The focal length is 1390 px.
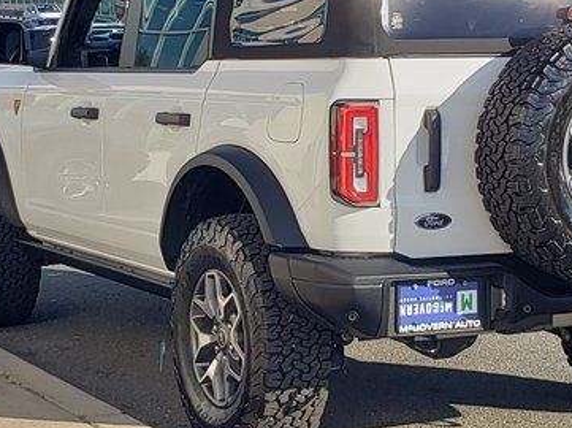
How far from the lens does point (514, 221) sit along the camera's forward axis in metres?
4.63

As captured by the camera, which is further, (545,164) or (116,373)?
(116,373)

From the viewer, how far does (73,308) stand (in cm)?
852

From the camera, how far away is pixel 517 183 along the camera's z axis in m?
4.57

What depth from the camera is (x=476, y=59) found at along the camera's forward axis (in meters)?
4.85

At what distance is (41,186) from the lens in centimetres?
700

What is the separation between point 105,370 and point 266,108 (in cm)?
237

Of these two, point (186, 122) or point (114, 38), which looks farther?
point (114, 38)

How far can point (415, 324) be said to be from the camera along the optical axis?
15.6 feet

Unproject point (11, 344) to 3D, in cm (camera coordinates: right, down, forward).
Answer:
(-145, 69, 751)

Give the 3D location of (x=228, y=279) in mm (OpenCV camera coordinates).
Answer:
(-211, 244, 5216)

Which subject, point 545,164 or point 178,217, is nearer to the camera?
point 545,164

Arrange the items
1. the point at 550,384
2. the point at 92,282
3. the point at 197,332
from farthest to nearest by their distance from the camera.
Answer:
the point at 92,282, the point at 550,384, the point at 197,332

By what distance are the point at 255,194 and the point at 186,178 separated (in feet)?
2.14

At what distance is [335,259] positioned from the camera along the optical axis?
15.6 ft

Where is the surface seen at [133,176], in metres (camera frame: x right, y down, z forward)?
(-0.66, -0.16, 6.09)

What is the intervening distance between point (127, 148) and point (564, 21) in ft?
6.83

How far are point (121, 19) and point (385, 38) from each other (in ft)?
7.07

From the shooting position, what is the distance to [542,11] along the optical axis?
5.07m

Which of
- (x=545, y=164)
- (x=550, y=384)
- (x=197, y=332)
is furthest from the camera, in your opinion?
(x=550, y=384)

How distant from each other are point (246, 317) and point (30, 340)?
9.26 feet

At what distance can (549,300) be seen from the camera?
486cm

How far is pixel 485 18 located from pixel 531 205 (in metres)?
0.81
